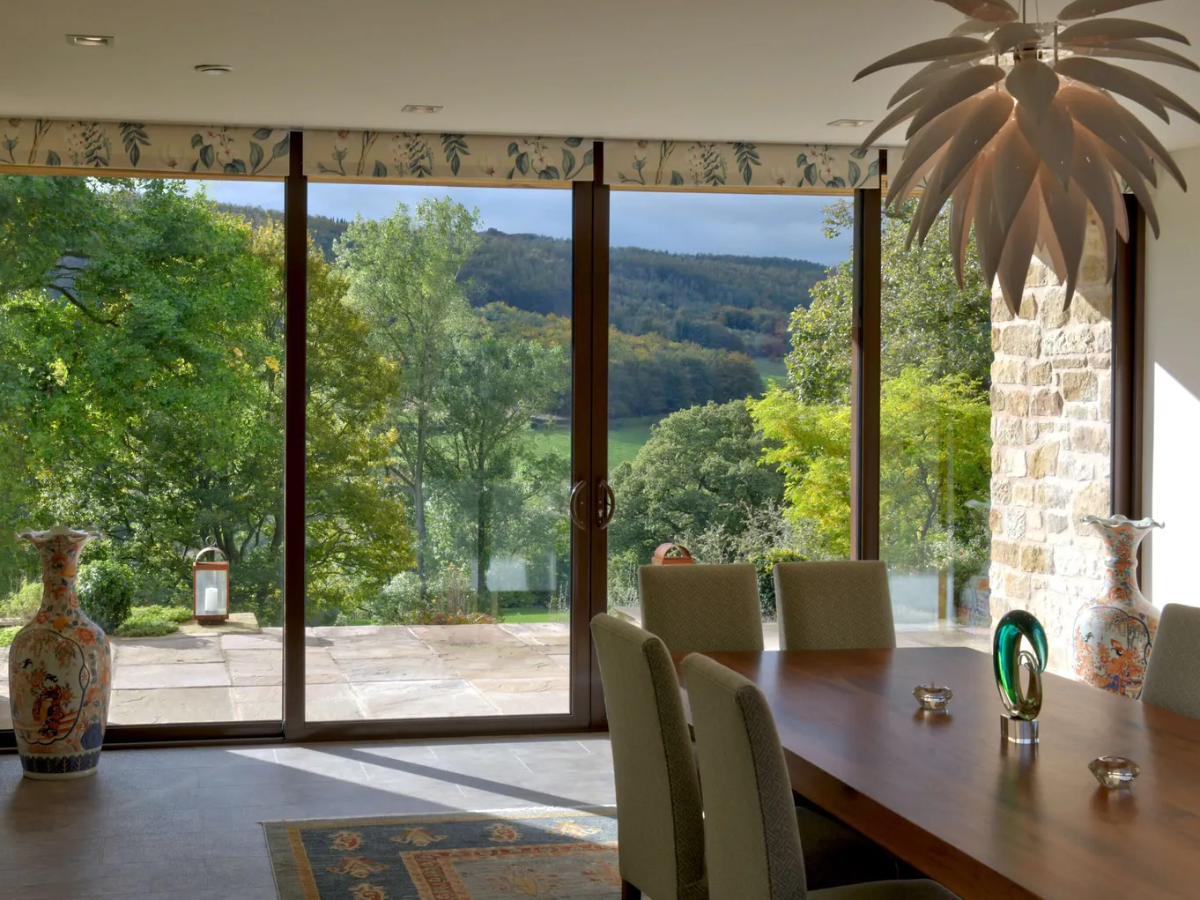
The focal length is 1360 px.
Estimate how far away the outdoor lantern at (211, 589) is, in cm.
568.4
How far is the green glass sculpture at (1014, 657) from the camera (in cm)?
302.0
